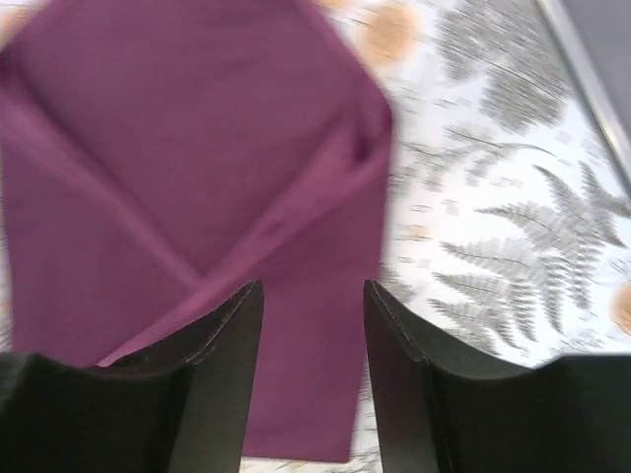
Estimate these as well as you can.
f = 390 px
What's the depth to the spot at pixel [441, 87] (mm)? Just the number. 222
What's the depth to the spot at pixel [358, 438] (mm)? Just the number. 268
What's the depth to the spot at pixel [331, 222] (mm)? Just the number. 234
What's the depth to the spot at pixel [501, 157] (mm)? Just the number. 230
